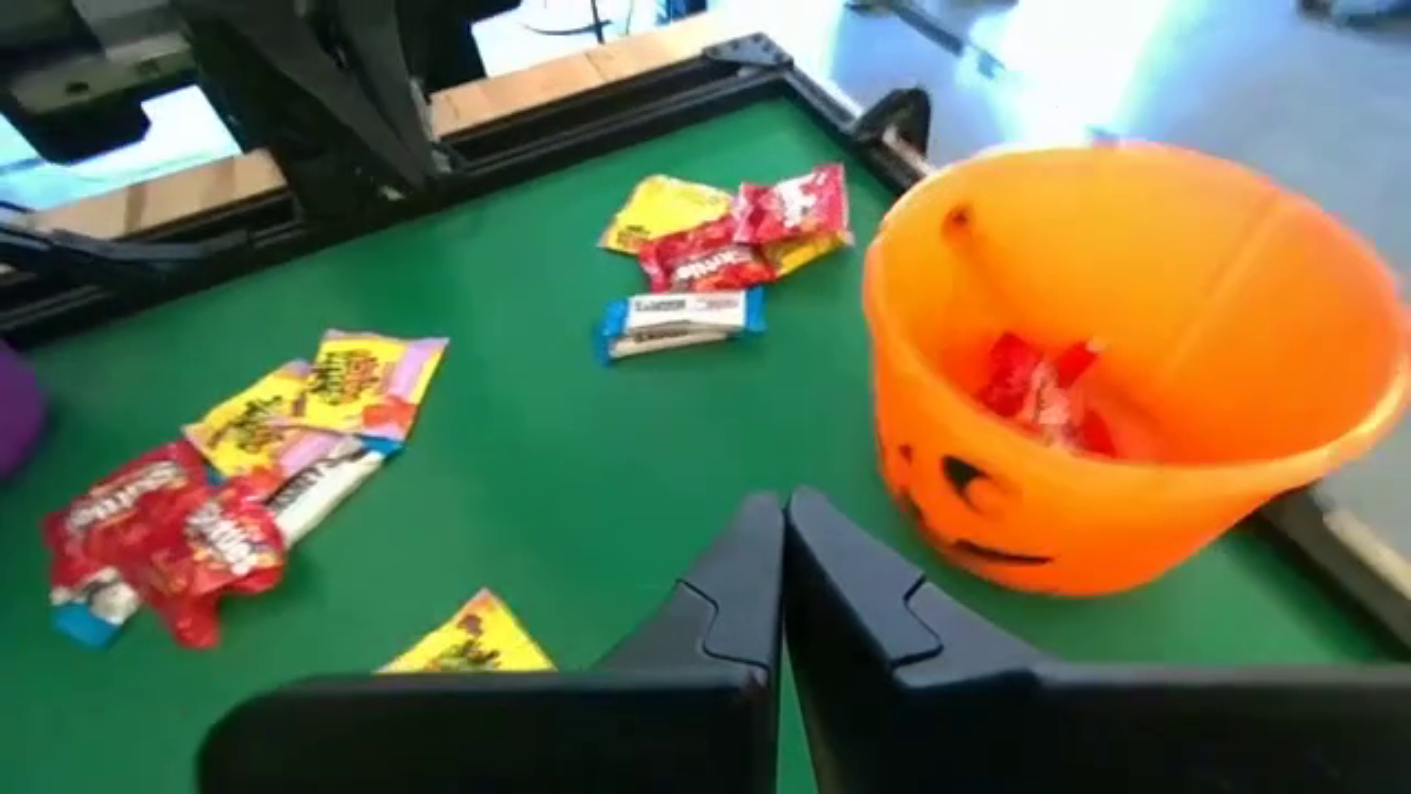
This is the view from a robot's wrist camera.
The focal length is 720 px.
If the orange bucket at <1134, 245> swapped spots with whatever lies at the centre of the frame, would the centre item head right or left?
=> right
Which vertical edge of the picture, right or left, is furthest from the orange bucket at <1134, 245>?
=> left
